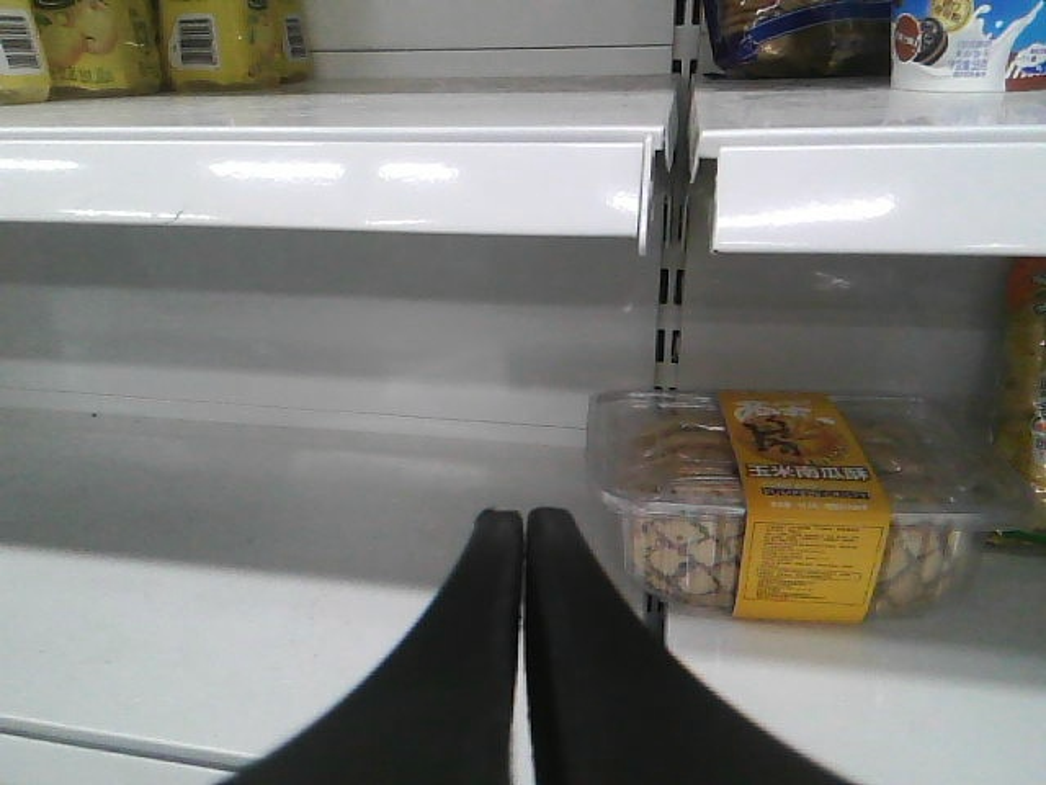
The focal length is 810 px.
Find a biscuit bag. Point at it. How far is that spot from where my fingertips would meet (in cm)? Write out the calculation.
Where the fingertips would meet: at (521, 565), depth ≈ 12.0 cm
Biscuit bag: at (100, 41), depth ≈ 43.9 cm
Ahead = object depth − fingertip depth = 43.9 − 12.0 = 31.9 cm
Right of the fingertips ≈ -22.6 cm
Down from the fingertips ≈ -20.4 cm
Straight-line distance = √(ahead² + right² + down²) = √(31.9² + (-22.6)² + (-20.4)²) = 44.1 cm
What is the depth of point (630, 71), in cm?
57.2
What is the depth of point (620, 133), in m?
0.251
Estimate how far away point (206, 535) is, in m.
0.584
